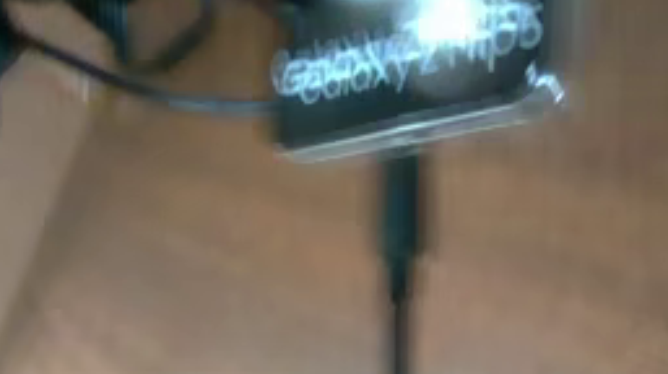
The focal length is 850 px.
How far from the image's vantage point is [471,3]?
136mm

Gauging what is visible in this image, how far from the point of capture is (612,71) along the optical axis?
349 millimetres

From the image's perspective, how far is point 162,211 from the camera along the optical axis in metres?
0.706

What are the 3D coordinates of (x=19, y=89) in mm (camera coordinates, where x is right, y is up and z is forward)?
(-315, 96, 926)

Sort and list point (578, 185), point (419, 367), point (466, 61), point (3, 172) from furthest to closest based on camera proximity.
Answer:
1. point (3, 172)
2. point (419, 367)
3. point (578, 185)
4. point (466, 61)

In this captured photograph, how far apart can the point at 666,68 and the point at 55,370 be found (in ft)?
2.024

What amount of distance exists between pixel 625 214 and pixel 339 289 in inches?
7.23

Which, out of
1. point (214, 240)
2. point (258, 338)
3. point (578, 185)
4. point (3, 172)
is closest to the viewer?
point (578, 185)

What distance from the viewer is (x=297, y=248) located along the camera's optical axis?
1.661 feet

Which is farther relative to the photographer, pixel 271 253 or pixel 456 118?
pixel 271 253

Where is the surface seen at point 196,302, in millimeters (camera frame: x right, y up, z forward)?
(-91, -80, 588)

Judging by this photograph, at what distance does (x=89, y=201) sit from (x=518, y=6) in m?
0.785

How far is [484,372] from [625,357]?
0.070m

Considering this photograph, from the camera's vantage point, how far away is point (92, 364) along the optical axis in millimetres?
704

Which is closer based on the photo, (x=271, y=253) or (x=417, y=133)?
(x=417, y=133)

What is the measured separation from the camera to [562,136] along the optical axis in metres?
0.357

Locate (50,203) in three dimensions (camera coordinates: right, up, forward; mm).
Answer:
(-296, -21, 949)

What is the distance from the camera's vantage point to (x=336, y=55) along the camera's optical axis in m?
0.157

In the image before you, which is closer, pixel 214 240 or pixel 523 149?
pixel 523 149

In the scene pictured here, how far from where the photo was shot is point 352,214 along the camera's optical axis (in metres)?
0.472

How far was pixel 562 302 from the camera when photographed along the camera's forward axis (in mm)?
320

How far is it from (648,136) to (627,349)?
0.280 ft

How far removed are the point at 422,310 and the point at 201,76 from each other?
0.413 meters
